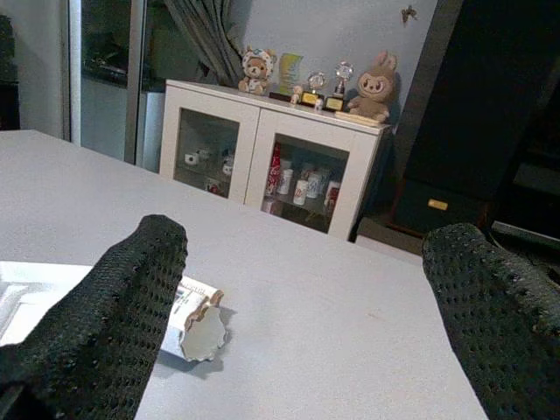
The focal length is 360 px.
Q: How far is the spot at pixel (x=541, y=383) from where the picture was taken in m? Return JSON.
A: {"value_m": 0.06}
Q: How far is the spot at pixel (x=238, y=54) from where the picture was taken in m? Return JSON.
A: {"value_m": 1.40}
Q: How far is the spot at pixel (x=346, y=388) from where the picture was taken in m? Return JSON.
A: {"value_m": 0.33}
Q: How far is the spot at pixel (x=56, y=310) from where the picture was taken in m? Return JSON.
A: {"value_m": 0.06}
Q: How far is the spot at pixel (x=245, y=343) from where the picture was taken in m? Return JSON.
A: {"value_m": 0.36}
Q: How far is the spot at pixel (x=350, y=170) from where the picture was taken in m? Return JSON.
A: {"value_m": 1.02}
Q: Looking at this photo, what's the depth of the spot at pixel (x=168, y=110) in m? Return JSON.
A: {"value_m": 1.19}
Q: What's the length of the vector from the spot at pixel (x=168, y=110) to the spot at pixel (x=541, y=383) in m? Return JSON.
A: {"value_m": 1.26}
